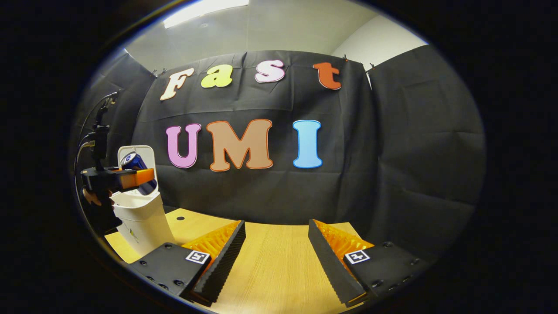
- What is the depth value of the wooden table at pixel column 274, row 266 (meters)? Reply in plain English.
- In camera coordinates, the wooden table at pixel column 274, row 266 has a depth of 0.390m.
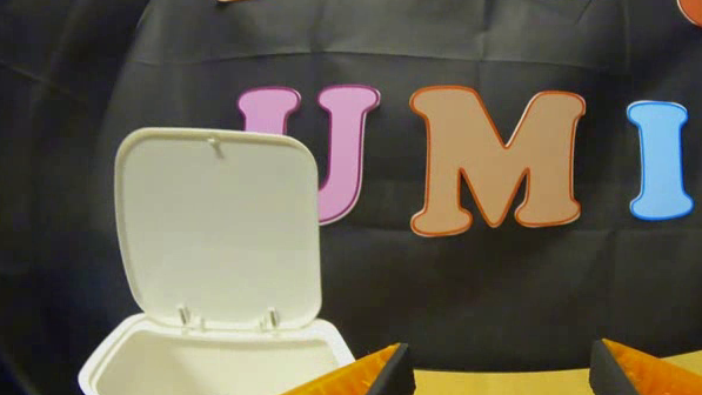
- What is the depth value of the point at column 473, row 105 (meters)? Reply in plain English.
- In camera coordinates, the point at column 473, row 105 has a depth of 0.612m.
